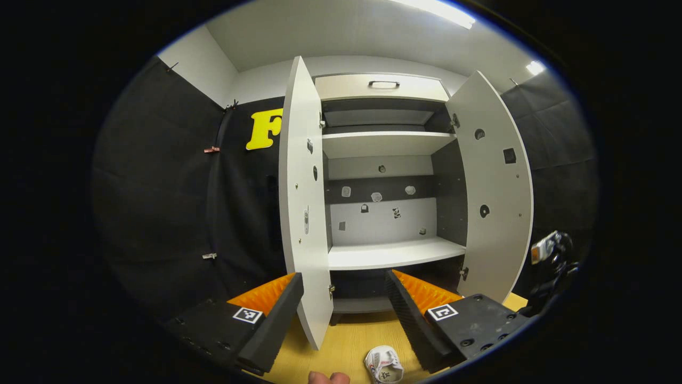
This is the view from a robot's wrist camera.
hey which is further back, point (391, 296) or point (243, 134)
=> Point (243, 134)
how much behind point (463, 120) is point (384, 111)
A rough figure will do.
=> 21 centimetres
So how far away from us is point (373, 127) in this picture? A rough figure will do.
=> 74 centimetres
